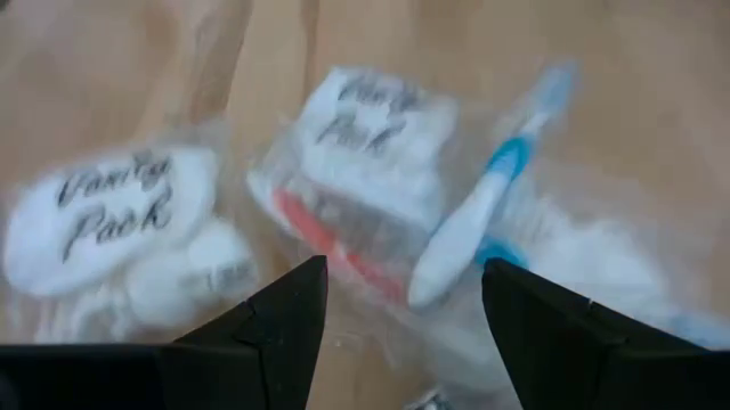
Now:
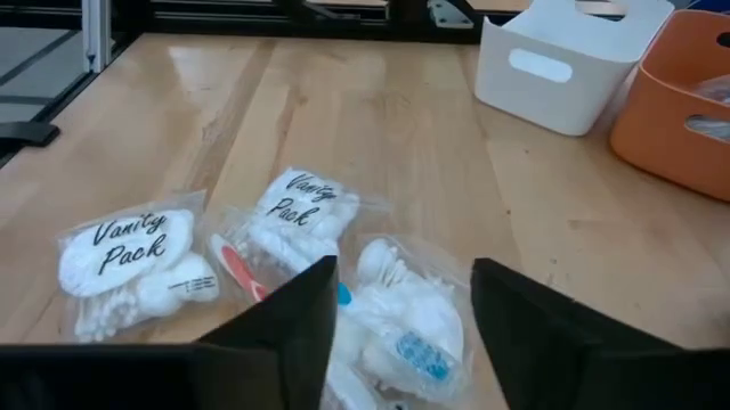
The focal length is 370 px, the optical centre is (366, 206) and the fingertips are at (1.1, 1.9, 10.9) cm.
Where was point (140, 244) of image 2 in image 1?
[132, 208]
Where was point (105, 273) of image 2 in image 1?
[75, 259]
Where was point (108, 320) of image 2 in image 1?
[84, 335]
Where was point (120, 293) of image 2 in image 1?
[99, 291]
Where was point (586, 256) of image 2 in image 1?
out of view
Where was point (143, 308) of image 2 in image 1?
[138, 314]
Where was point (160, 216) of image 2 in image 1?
[163, 161]
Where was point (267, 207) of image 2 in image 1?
[314, 133]
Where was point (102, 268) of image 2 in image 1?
[69, 249]
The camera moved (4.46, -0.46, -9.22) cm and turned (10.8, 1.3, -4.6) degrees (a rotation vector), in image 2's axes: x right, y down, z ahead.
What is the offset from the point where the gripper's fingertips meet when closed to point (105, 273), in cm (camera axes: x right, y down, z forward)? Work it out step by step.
Match in image 1: (75, 259)
Lens distortion: small
Corrected for the turn = (75, 259) rotated by (-10.8, -1.3, 4.6) degrees = (42, 309)
Parallax in x = 42 − 105 = -63 px
Pixels from centre = 42 − 366 = -324 px
Depth = (focal length × move right − pixels from centre × move ahead) / parallax = (370 × 4.46 − (-324) × (-9.22)) / (-63) = (1650.2 − 2987.28) / (-63) = -1337.08 / (-63) = 21.2 cm
Right of the camera ≈ -15.1 cm
Down from the camera ≈ 3.9 cm
From the fingertips = (right, down, depth) − fingertips = (-15.1, 3.9, 21.2) − (1.1, 1.9, 10.9) = (-16.2, 2.0, 10.3) cm
Would closing now pinch that exact spot? no
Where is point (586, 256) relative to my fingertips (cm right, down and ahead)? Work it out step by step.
Match in image 1: out of view, so can't triangulate
Depth ≈ 26.1 cm
Right of the camera ≈ 15.7 cm
Down from the camera ≈ 3.6 cm
From the fingertips = (right, down, depth) − fingertips = (15.7, 3.6, 26.1) − (1.1, 1.9, 10.9) = (14.6, 1.7, 15.2) cm
Would closing now pinch that exact spot? no
